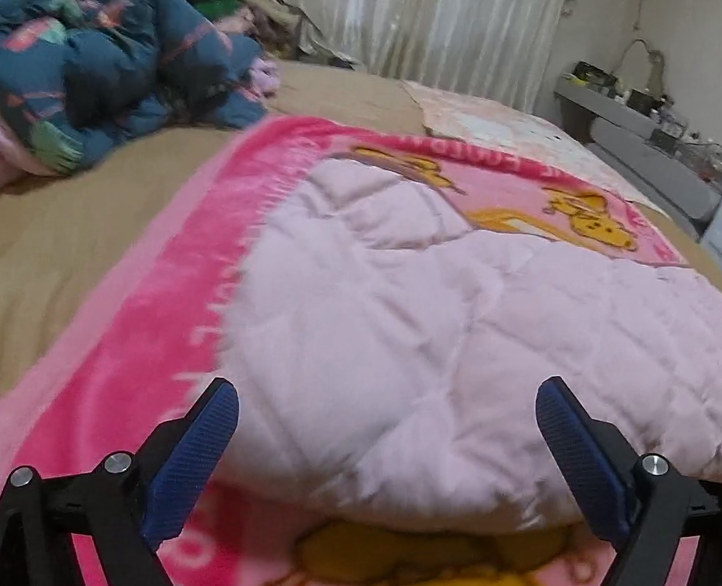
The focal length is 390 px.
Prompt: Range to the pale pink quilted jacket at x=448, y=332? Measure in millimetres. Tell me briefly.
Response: About 216 mm.

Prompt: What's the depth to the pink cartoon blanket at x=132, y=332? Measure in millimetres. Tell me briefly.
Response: Maybe 294 mm.

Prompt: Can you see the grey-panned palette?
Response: no

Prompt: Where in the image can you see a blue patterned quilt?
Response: x=89, y=61

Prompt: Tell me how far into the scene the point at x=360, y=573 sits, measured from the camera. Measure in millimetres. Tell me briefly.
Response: 182 mm from the camera.

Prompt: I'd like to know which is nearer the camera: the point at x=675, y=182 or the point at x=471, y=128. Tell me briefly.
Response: Should be the point at x=471, y=128.

